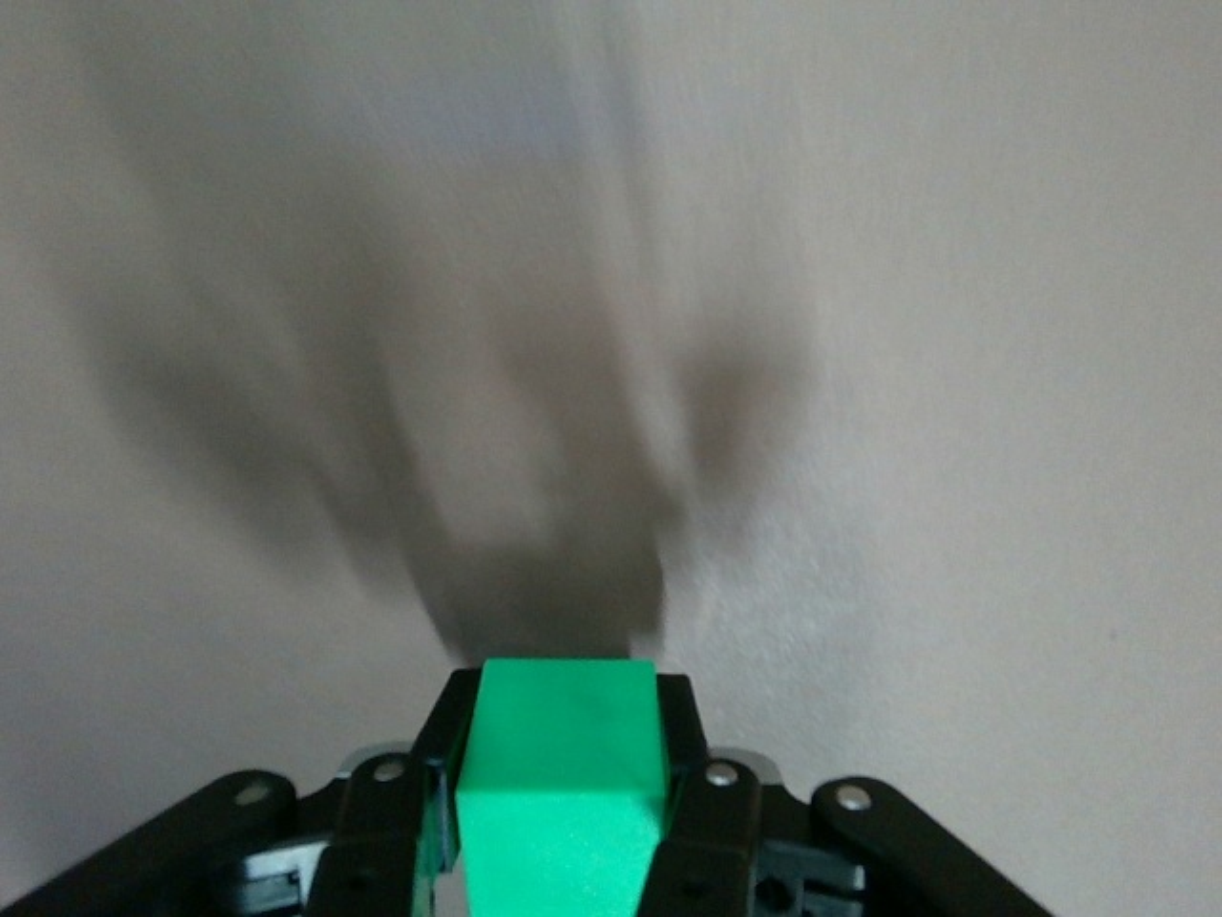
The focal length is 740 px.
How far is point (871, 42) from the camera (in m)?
0.13
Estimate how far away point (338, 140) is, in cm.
13.4
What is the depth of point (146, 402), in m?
0.15
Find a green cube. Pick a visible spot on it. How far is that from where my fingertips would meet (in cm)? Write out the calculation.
Where the fingertips would meet: pixel (570, 746), depth ≈ 16.4 cm
Green cube: pixel (562, 784), depth ≈ 11.7 cm
Ahead = object depth - fingertip depth = 11.7 - 16.4 = -4.7 cm
Right of the fingertips ≈ 0.2 cm
Down from the fingertips ≈ -1.2 cm
Distance = √(ahead² + right² + down²) = √((-4.7)² + 0.2² + (-1.2)²) = 4.9 cm
